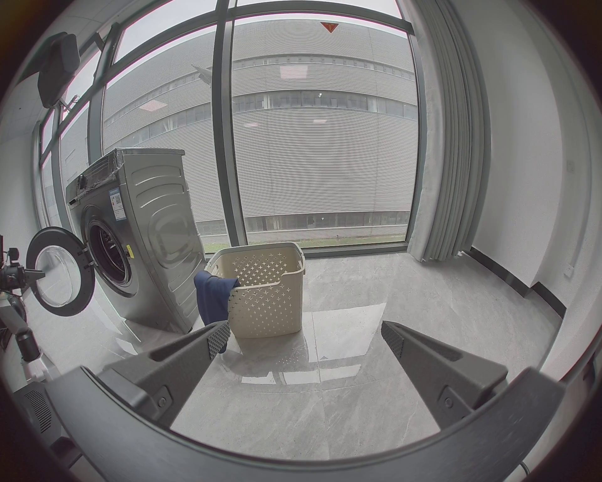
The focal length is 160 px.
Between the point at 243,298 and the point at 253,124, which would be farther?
the point at 253,124

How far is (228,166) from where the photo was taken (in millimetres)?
937

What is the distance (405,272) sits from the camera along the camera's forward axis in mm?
1027

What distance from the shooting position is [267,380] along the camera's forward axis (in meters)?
0.48

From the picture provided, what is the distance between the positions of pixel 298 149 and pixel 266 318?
1.03 meters

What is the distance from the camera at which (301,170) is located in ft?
3.58

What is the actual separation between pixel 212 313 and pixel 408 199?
153.4 centimetres

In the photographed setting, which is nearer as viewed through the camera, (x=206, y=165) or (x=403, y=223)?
(x=206, y=165)

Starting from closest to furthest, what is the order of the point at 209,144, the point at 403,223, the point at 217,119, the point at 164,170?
the point at 164,170 < the point at 217,119 < the point at 209,144 < the point at 403,223

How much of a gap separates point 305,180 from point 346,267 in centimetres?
68.7

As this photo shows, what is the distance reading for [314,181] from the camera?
1125 millimetres

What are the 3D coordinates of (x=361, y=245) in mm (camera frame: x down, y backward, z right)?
(45, -1341, 513)

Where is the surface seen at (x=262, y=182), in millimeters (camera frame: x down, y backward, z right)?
(-414, -1107, -278)

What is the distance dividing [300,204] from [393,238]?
2.921 feet

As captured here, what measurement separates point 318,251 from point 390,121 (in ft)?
3.81

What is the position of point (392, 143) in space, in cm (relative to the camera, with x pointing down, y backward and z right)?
(-73.8, -102.5, 69.3)

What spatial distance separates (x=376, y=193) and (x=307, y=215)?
57.2 cm

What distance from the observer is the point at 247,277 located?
0.78 m

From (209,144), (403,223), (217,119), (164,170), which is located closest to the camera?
(164,170)

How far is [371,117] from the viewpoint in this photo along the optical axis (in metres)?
0.95

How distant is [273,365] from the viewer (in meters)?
0.53

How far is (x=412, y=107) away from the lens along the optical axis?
0.90m

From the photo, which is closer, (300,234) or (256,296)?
(256,296)
